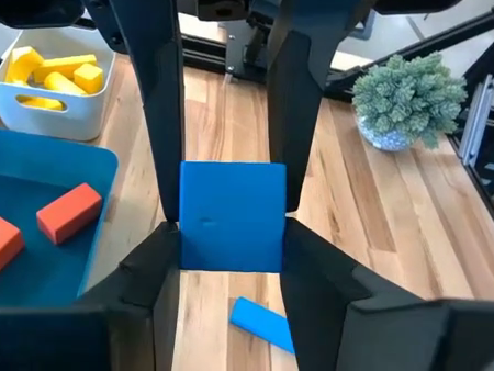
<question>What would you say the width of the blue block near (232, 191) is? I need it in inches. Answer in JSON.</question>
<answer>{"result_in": 1.1}</answer>
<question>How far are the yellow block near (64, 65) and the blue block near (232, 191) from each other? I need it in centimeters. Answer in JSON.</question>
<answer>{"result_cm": 46.9}</answer>
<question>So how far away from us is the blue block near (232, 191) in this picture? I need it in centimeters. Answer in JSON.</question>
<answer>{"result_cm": 9.7}</answer>
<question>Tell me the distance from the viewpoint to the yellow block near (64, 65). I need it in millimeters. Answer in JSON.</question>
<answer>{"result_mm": 493}</answer>
